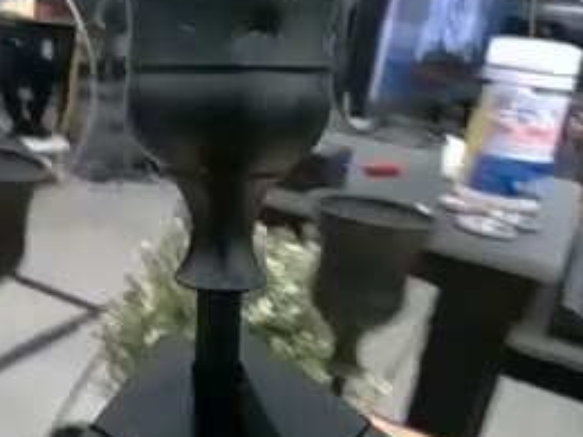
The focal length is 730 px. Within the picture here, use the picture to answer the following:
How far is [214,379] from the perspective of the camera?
9.1cm

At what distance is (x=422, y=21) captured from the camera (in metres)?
0.895

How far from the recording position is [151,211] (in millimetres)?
4213

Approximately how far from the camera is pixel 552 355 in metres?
0.838

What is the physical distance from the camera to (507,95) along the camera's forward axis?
3.476 ft

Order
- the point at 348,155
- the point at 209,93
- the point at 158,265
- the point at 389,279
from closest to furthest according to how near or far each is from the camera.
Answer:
the point at 209,93 → the point at 389,279 → the point at 158,265 → the point at 348,155

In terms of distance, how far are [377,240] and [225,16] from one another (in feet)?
0.351

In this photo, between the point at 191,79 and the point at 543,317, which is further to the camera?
the point at 543,317

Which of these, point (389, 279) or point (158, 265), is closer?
point (389, 279)

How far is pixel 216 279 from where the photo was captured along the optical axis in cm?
8.3

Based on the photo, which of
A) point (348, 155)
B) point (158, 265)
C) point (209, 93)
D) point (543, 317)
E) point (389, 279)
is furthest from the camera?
point (348, 155)

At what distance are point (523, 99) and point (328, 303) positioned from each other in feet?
3.072

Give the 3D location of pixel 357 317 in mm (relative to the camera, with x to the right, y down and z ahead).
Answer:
(15, 24, 181)

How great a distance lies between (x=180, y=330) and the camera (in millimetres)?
456

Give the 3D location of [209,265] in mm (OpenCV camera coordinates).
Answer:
(-9, 5, 83)

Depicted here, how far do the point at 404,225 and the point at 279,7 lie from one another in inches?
4.34

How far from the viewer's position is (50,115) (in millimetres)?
4902

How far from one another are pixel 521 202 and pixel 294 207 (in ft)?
1.088

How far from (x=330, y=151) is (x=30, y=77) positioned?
4.287 meters

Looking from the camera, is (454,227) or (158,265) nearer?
(158,265)

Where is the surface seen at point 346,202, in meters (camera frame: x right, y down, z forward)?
(0.013, -0.004, 0.189)

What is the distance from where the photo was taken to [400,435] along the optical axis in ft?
2.337

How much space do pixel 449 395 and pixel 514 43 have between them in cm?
48.2
